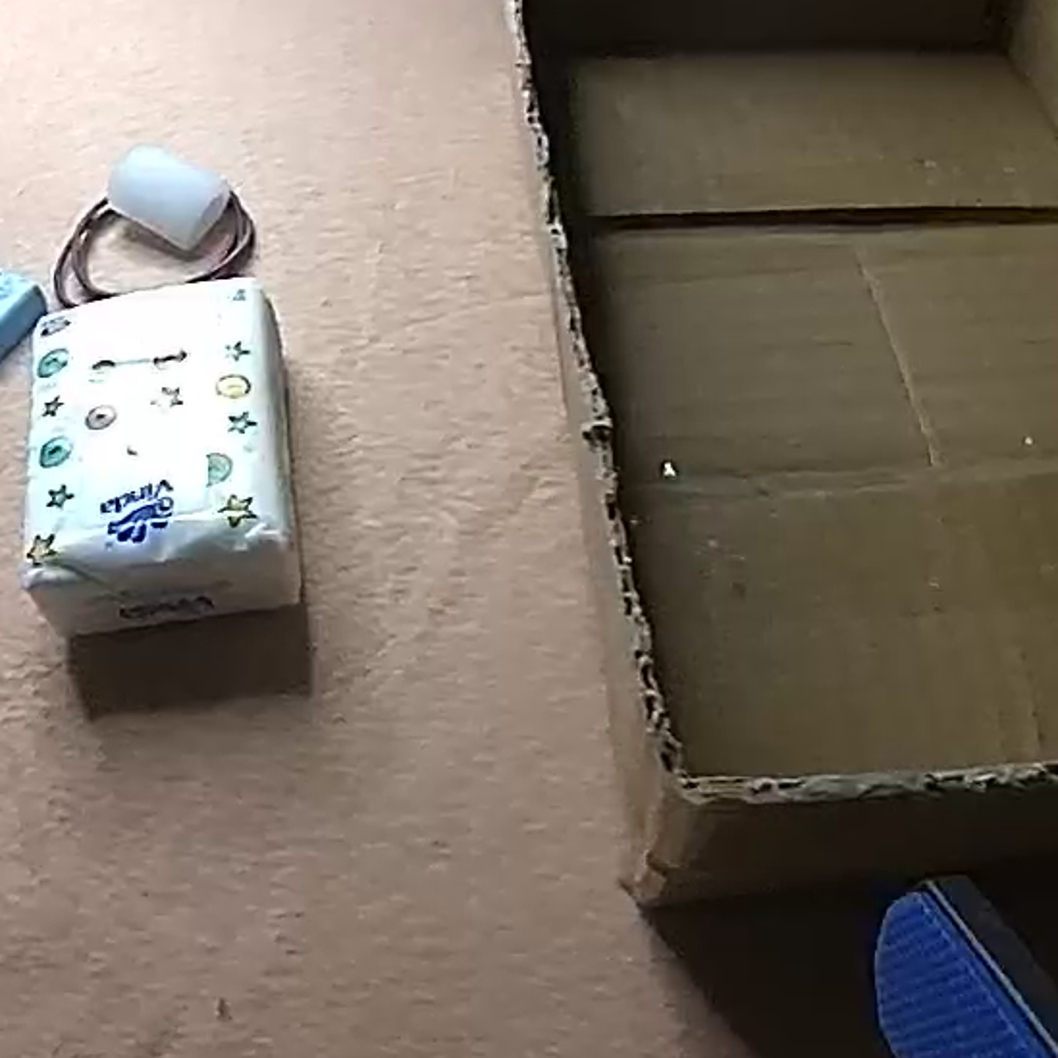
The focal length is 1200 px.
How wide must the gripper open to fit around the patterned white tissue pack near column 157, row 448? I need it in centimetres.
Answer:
About 5.9 centimetres
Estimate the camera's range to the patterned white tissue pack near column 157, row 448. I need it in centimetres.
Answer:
About 25.2 centimetres
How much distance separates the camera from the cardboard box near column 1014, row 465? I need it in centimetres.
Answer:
About 25.0 centimetres
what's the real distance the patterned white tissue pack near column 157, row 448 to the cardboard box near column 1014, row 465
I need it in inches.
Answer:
About 7.7 inches
